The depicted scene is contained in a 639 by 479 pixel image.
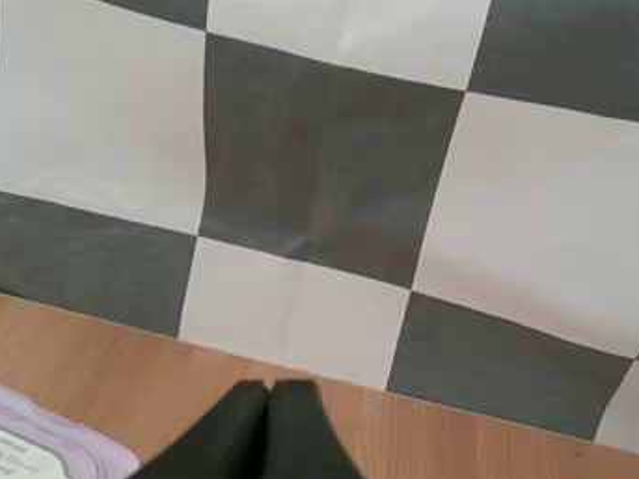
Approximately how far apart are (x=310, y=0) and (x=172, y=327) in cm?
25.7

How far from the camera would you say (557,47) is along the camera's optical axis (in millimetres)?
390

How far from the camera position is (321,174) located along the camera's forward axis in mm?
464

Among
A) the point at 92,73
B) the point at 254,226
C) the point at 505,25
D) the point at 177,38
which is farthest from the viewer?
the point at 254,226

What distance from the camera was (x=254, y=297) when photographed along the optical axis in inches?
20.48

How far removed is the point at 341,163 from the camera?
455 millimetres

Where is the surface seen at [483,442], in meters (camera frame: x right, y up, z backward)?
(0.113, -0.140, -0.497)

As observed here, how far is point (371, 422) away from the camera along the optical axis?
19.46 inches

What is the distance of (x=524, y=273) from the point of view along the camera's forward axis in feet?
1.527

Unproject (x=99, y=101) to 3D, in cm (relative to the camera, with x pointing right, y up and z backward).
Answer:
(-14.3, 9.0, -47.5)

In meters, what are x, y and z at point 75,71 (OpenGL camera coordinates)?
(-0.157, 0.109, -0.469)

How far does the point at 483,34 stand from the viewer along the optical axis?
0.393 meters

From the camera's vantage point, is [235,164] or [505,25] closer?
[505,25]

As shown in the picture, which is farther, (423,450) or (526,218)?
(423,450)

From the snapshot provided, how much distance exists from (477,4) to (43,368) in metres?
0.354

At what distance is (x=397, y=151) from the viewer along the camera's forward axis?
1.452 feet

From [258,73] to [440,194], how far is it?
0.135m

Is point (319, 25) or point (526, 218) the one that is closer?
point (319, 25)

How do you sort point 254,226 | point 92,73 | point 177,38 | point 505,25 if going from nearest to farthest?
point 505,25 < point 177,38 < point 92,73 < point 254,226

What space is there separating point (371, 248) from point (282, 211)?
0.065m

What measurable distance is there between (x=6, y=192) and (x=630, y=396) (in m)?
0.457

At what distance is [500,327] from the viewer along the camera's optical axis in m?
0.490

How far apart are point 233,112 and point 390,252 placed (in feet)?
0.452
